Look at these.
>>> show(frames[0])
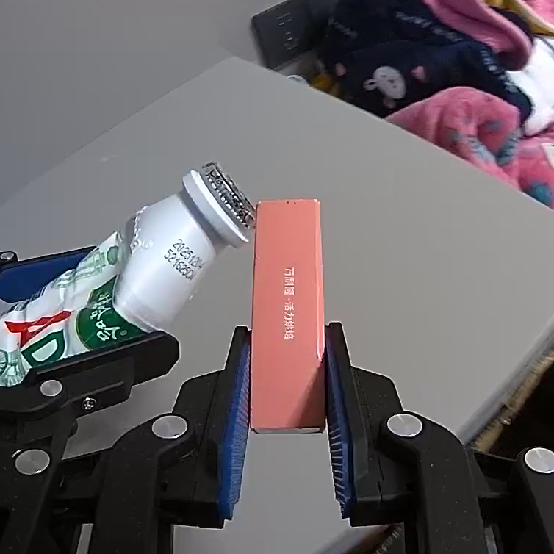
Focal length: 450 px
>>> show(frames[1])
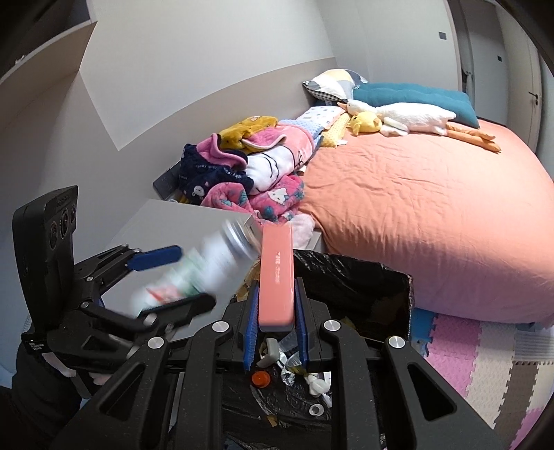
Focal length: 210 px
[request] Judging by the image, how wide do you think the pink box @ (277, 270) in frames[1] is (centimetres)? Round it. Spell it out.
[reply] two centimetres
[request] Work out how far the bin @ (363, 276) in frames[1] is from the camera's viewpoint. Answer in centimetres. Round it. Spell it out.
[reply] thirty-seven centimetres
